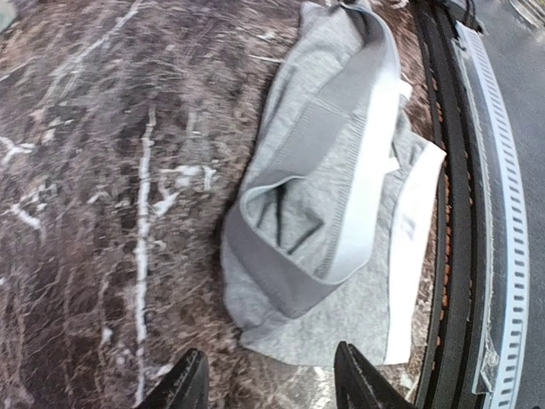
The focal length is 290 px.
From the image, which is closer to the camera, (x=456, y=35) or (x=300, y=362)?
(x=300, y=362)

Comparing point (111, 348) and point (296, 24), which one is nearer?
point (111, 348)

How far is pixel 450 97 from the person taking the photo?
25.4 centimetres

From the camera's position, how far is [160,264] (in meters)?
0.177

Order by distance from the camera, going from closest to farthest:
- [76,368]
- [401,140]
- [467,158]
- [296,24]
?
[76,368]
[401,140]
[467,158]
[296,24]

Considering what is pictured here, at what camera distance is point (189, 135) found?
0.682 ft

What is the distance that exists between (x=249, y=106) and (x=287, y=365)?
0.189 metres

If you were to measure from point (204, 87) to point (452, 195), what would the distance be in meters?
0.228

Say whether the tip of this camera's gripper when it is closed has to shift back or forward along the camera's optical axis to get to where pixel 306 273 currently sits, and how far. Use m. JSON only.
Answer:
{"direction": "forward", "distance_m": 0.032}

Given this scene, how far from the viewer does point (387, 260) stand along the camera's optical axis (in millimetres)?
192

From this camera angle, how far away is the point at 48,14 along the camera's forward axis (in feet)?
0.821

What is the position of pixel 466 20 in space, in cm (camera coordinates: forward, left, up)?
(32.7, -32.4, 29.7)

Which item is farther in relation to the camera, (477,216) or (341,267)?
(477,216)

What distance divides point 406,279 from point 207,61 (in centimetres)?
23.9

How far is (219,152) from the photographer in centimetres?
20.6

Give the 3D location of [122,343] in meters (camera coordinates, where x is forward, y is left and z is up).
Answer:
(0.157, 0.091, -0.088)

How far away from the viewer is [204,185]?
19.7 cm

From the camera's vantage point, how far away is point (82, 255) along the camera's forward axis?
172 millimetres

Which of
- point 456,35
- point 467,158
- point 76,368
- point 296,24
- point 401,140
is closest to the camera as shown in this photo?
point 76,368

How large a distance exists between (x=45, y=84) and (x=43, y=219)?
0.470 ft

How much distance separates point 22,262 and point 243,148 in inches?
7.53

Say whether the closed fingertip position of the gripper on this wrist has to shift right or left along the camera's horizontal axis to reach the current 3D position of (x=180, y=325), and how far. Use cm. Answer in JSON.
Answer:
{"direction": "left", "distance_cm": 5.5}

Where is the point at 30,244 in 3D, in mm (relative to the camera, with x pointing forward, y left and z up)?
(168, 176, -29)

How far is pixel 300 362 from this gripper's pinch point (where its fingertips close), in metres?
0.087

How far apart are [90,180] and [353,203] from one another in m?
0.190

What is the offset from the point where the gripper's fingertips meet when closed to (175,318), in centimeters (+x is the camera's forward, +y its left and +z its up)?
(7.5, 5.8, -1.6)

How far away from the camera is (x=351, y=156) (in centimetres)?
19.7
